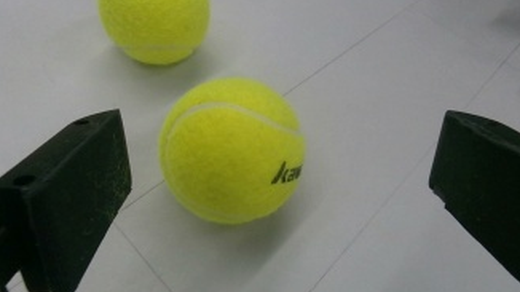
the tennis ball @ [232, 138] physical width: 2.4 inches.
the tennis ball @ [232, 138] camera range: 5.1 inches.
